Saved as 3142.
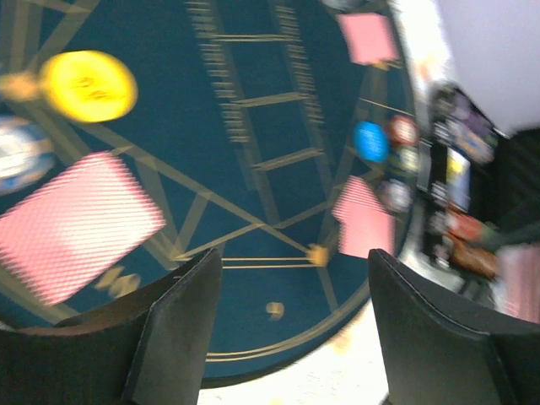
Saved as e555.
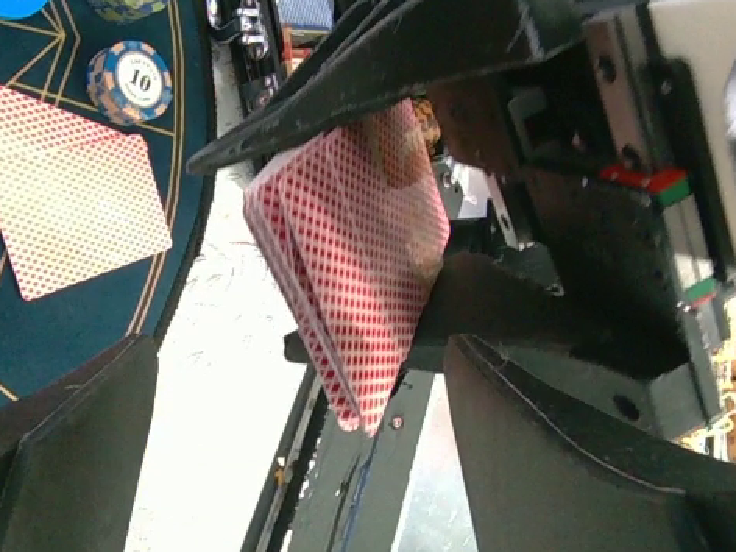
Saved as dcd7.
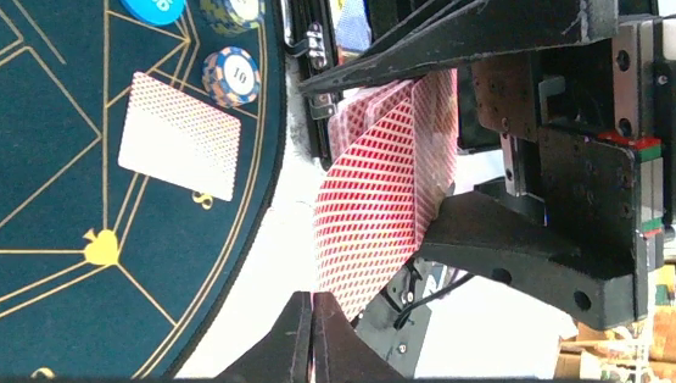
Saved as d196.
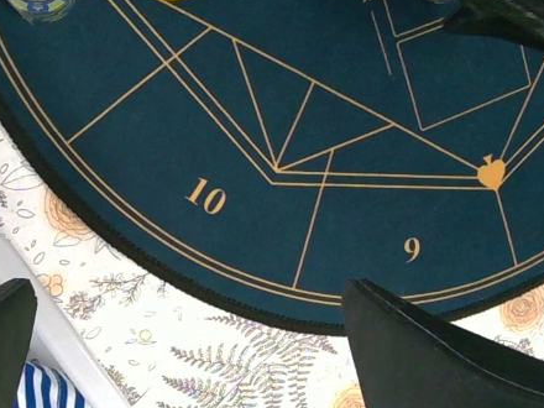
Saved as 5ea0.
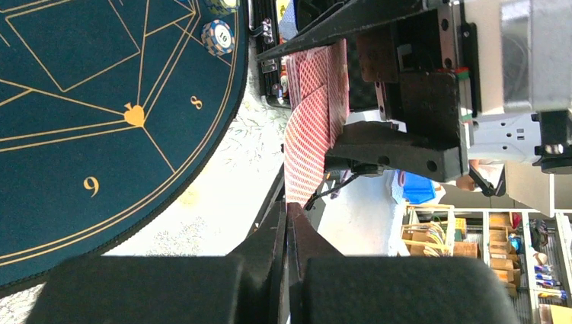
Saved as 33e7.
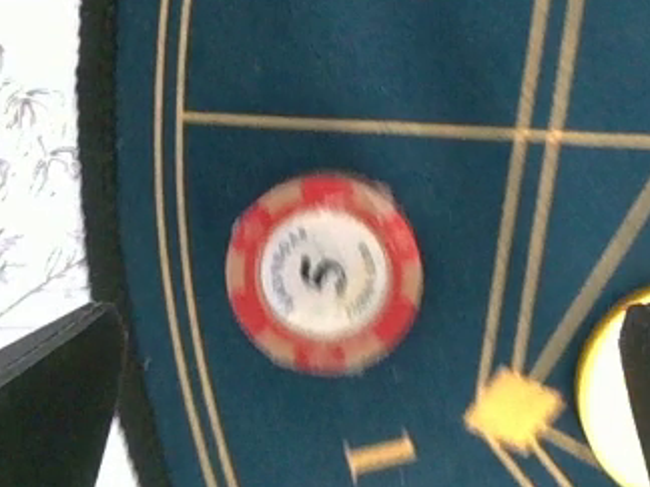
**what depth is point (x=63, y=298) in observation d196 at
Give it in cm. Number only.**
30.8

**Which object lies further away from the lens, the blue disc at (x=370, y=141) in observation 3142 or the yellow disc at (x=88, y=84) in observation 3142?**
blue disc

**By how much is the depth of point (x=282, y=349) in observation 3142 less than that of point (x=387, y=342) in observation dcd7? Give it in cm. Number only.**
17.3

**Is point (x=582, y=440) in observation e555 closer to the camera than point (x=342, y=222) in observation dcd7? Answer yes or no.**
yes

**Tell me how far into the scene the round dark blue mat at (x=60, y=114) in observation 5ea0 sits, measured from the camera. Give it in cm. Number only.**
26.4

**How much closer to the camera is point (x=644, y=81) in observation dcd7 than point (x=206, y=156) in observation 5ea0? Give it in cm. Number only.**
23.3

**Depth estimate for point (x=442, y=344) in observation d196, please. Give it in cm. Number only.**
9.8

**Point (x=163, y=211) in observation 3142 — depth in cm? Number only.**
29.8

